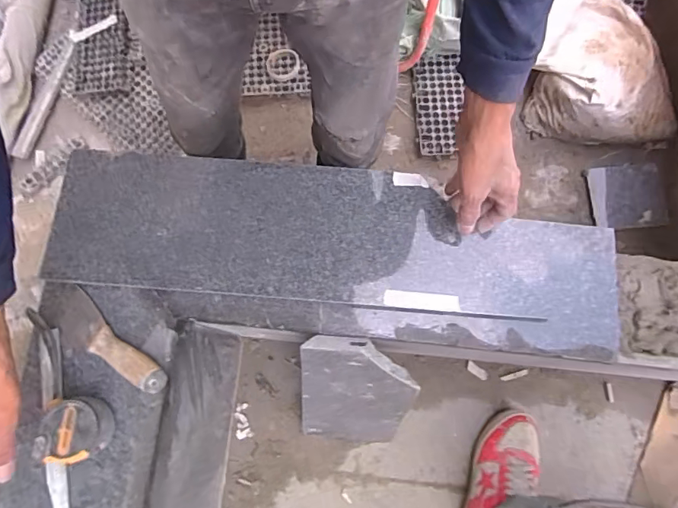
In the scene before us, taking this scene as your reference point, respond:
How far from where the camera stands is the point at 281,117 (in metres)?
1.305

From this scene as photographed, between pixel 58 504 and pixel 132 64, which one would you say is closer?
pixel 58 504

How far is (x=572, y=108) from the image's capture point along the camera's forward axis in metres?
1.150

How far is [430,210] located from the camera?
1.895 ft

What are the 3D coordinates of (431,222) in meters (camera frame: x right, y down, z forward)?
(0.117, -0.040, 0.575)

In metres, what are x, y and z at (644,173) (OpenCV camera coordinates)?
(0.827, -0.219, 1.217)

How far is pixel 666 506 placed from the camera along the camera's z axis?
89.8cm

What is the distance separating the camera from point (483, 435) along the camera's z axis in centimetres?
90.6

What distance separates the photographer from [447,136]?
4.079ft

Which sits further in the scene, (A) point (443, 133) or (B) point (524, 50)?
(A) point (443, 133)

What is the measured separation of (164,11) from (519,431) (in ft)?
2.990

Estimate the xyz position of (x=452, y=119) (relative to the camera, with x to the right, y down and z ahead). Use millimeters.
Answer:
(313, -373, 1245)

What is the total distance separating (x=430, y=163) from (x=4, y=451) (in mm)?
1077

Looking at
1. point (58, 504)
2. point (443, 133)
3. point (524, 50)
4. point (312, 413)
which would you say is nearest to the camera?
point (524, 50)

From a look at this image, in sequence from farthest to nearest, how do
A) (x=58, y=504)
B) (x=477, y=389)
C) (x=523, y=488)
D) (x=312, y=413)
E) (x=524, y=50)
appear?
1. (x=477, y=389)
2. (x=523, y=488)
3. (x=312, y=413)
4. (x=58, y=504)
5. (x=524, y=50)

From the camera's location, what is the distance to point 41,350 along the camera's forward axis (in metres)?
0.558

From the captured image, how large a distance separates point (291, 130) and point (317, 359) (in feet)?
2.871

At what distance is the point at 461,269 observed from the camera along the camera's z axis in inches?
22.10

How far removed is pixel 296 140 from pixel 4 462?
3.396 feet

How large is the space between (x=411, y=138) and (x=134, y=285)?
35.68 inches

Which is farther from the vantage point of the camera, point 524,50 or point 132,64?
point 132,64

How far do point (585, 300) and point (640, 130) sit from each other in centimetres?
86.7

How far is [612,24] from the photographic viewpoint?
3.935 ft
